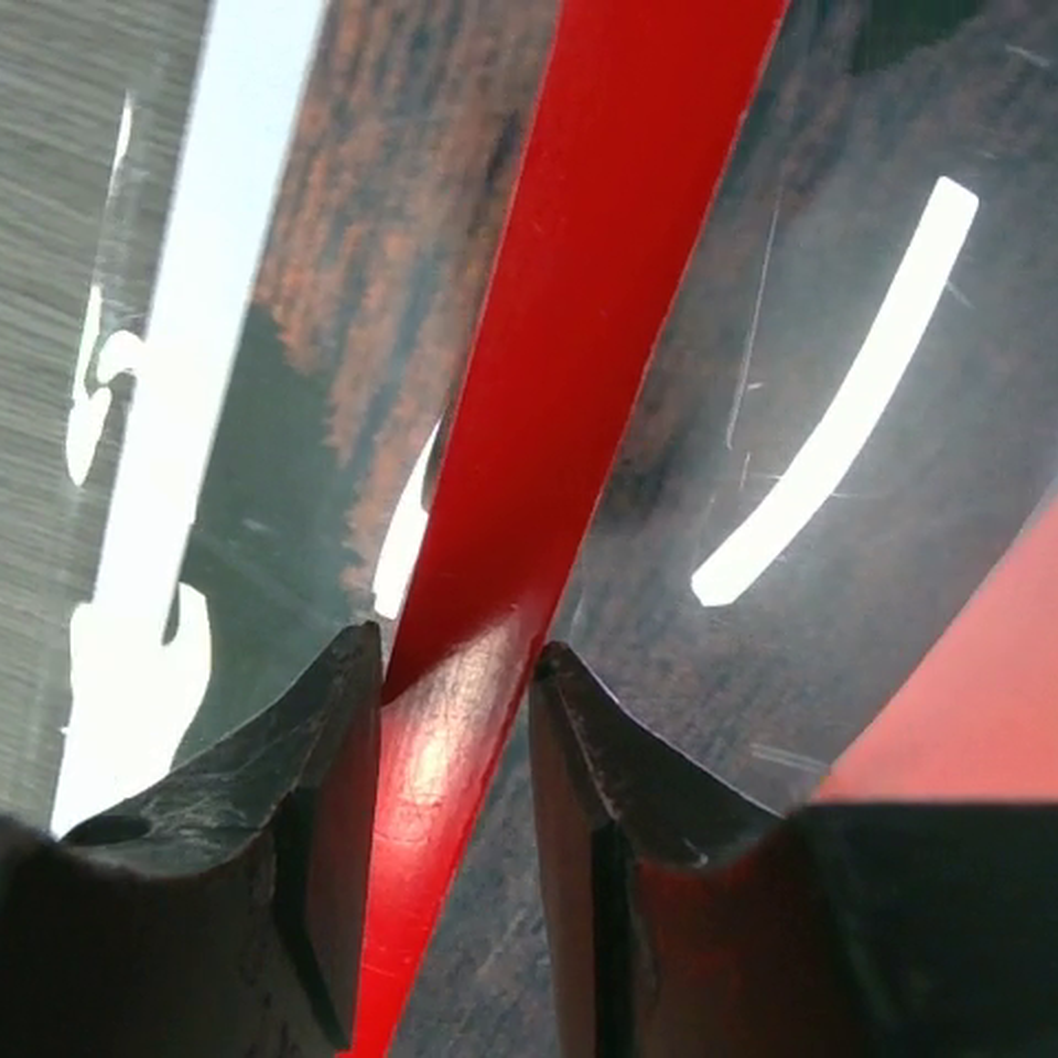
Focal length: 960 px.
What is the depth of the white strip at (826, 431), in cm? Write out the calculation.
Physical size ≈ 7.7 cm
Edges: (719, 605), (973, 197)
Size in the image = √((973 − 719)² + (605 − 197)²) = 481 px
Distance = focal length × physical size ÷ size in the image = 960 × 7.7 ÷ 481 = 15.4 cm
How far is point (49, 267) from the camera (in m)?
0.17
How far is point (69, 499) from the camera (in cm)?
19.6
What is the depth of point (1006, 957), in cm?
3.1
